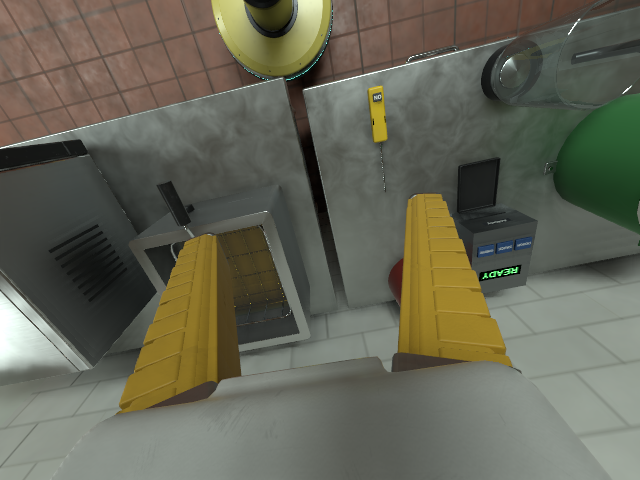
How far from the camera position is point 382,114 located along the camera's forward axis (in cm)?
54.9

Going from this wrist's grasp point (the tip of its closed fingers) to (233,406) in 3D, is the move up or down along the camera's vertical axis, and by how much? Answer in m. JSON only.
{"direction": "down", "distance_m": 0.035}

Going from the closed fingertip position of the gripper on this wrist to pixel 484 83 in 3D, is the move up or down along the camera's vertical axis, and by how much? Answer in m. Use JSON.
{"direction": "up", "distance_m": 0.323}

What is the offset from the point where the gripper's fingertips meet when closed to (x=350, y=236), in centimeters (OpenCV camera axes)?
(8.7, -0.5, 52.9)

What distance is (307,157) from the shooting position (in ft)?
4.807

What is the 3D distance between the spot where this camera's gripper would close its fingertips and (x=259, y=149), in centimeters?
48.5

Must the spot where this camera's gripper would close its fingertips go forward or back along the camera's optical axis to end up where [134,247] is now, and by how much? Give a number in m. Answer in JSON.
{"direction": "forward", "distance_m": 0.298}

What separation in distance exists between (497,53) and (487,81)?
0.048 m

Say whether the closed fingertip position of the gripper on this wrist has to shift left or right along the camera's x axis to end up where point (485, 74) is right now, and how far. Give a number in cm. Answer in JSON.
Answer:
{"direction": "right", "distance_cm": 34.5}

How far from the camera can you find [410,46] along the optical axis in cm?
125.0

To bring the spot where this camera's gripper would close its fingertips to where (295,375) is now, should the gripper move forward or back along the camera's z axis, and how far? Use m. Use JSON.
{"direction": "back", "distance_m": 0.113}

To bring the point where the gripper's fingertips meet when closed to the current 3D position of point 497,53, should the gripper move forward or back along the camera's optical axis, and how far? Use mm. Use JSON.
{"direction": "forward", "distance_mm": 338}

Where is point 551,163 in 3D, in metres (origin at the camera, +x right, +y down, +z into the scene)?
(0.564, -0.186, 0.623)

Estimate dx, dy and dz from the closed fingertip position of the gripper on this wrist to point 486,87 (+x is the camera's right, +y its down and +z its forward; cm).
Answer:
(35.2, -31.4, 36.7)

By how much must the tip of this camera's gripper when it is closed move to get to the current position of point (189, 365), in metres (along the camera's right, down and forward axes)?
(-0.032, 0.039, -0.098)

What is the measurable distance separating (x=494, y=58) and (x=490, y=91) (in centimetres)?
5.7

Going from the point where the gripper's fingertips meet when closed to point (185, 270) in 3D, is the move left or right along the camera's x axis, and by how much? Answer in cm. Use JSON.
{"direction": "left", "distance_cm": 5.9}

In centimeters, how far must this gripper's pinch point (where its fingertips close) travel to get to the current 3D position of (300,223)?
51.0

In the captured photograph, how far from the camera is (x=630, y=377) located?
1.620 ft
